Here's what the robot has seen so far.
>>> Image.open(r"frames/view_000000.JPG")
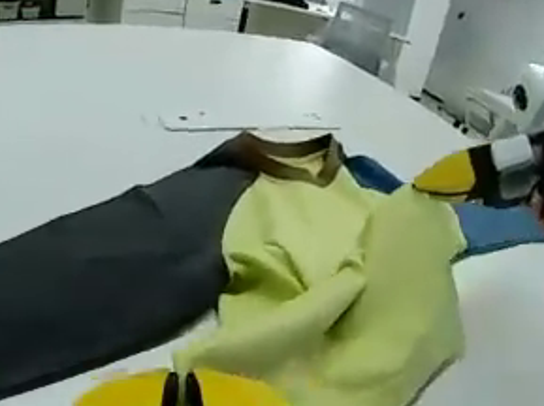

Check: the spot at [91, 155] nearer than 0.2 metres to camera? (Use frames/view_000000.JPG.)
no
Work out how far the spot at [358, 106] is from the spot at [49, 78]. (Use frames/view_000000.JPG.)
approx. 0.562 metres
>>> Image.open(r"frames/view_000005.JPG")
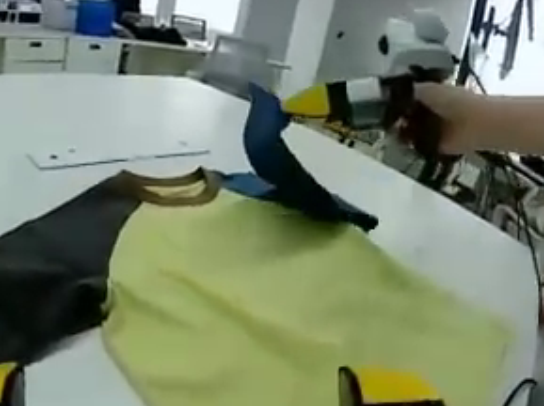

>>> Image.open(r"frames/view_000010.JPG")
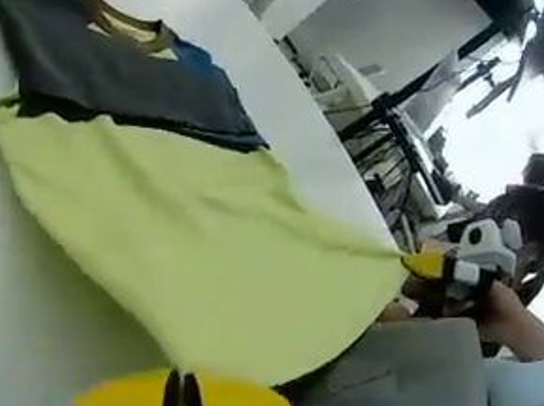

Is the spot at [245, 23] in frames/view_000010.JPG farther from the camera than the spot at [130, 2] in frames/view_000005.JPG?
no
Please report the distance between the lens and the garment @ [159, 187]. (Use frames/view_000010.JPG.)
approx. 0.266 metres
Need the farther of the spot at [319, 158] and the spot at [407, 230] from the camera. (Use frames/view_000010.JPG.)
the spot at [407, 230]
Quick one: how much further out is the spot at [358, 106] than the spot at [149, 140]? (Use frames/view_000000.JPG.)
approx. 0.341 metres
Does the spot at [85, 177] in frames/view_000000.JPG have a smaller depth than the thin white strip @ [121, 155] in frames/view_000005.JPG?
yes
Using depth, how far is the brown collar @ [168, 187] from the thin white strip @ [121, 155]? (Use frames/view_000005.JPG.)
approx. 0.116 metres
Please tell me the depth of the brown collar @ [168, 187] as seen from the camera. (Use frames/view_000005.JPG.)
approx. 0.463 metres
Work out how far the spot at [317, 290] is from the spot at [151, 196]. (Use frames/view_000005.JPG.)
approx. 0.206 metres
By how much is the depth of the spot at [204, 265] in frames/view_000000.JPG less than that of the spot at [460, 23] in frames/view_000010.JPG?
4.074 metres
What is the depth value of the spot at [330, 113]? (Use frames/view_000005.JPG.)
approx. 0.365 metres
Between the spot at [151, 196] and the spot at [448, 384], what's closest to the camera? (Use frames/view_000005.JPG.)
the spot at [448, 384]
